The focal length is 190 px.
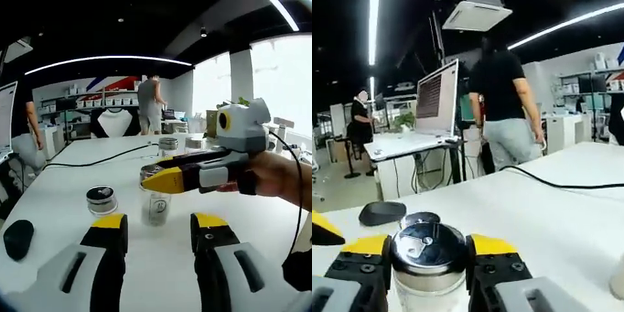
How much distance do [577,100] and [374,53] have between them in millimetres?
5183

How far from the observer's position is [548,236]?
0.874ft

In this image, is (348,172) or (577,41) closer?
(348,172)

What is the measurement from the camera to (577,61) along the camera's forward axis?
432.3 cm

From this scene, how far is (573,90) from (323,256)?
574.8cm

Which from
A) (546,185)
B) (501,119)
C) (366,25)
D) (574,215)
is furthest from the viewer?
(366,25)

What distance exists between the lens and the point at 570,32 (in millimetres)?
3742

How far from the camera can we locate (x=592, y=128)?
138.82 inches

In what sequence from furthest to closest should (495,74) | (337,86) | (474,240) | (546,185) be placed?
(337,86) → (495,74) → (546,185) → (474,240)

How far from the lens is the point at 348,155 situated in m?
3.387

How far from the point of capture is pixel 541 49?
15.900 ft

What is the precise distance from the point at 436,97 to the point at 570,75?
5.378 meters

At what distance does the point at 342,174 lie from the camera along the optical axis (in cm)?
345.0

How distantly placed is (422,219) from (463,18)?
326.3 cm

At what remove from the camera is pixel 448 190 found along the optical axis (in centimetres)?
49.2

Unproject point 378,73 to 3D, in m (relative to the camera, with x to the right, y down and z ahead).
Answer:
(-2.531, -2.433, 4.817)

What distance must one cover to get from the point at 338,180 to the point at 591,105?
506.4cm

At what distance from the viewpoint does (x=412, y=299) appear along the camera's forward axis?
0.297 ft

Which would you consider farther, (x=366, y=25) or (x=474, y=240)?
(x=366, y=25)

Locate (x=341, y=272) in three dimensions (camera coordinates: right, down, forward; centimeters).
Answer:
(-4.7, 4.8, 5.4)

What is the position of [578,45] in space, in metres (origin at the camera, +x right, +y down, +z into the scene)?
(3.297, -2.951, 4.104)

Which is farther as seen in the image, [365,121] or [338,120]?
[338,120]

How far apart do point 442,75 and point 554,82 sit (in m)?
5.538
